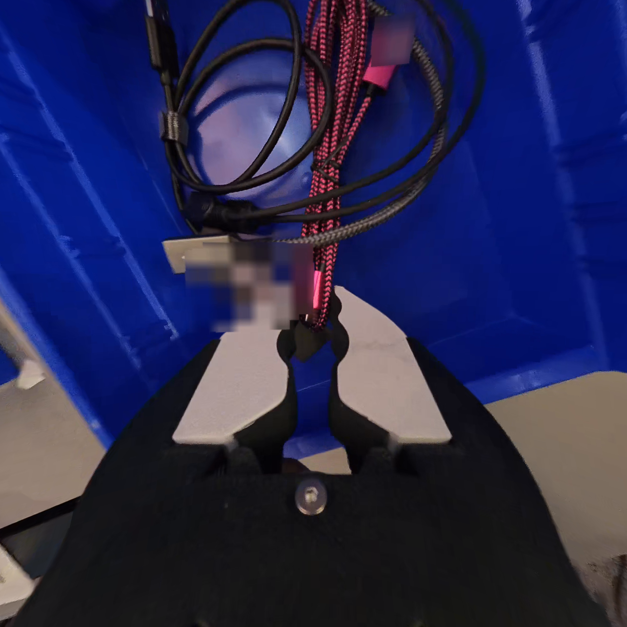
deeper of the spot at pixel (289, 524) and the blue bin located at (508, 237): The blue bin located at (508, 237).
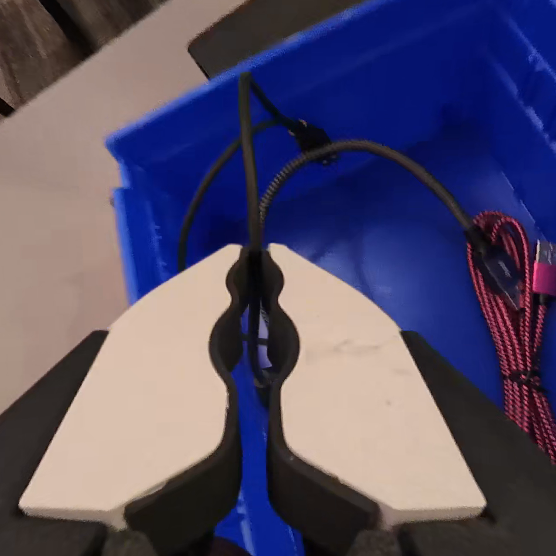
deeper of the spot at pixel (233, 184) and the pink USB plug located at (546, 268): The spot at pixel (233, 184).
